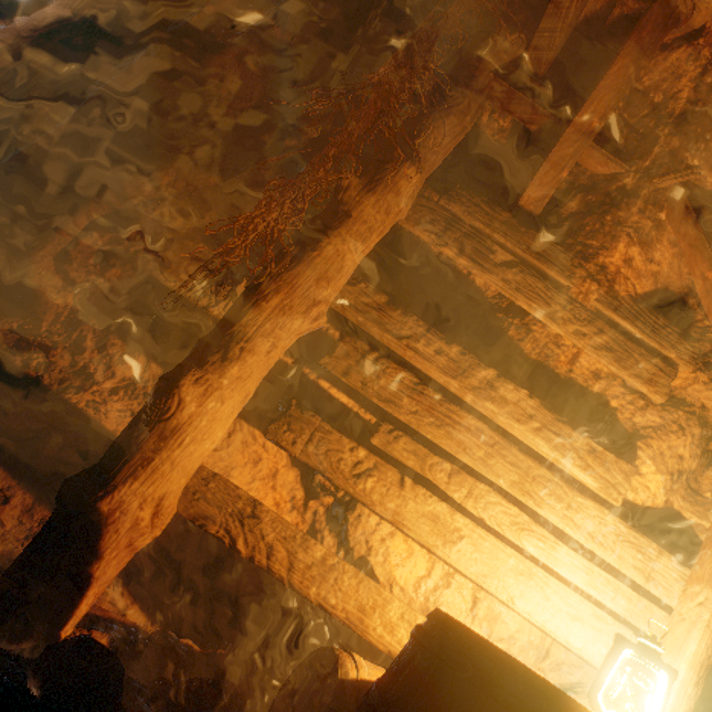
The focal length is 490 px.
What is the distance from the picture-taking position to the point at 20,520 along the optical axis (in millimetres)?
2665

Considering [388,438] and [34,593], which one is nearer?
[34,593]

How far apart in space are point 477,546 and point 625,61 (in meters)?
2.75

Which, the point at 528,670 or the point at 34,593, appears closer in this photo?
the point at 528,670

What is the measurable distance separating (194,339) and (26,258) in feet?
3.45

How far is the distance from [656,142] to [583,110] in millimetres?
493

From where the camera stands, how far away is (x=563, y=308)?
9.65 feet

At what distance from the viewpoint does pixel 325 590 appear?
227 cm

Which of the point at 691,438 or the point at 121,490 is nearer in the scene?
the point at 121,490

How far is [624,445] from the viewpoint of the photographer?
2.80 m

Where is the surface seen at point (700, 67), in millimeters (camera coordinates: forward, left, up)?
(2734, -1903, 1568)

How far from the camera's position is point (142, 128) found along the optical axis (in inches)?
132

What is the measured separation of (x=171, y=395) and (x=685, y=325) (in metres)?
3.09

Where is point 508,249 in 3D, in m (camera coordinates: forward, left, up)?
(3.08, -0.96, 0.65)

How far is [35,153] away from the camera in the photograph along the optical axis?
3.16 m

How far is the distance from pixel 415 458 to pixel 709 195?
2328 mm

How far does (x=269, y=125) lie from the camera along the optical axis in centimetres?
342

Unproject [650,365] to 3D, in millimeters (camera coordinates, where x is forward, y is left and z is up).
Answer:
(2869, -1800, -64)

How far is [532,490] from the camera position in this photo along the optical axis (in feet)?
8.36

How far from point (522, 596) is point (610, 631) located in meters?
0.51

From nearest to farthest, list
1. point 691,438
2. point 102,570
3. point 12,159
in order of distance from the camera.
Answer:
point 102,570, point 691,438, point 12,159

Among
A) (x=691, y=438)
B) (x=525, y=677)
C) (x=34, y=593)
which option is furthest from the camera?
(x=691, y=438)

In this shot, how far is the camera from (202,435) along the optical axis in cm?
222
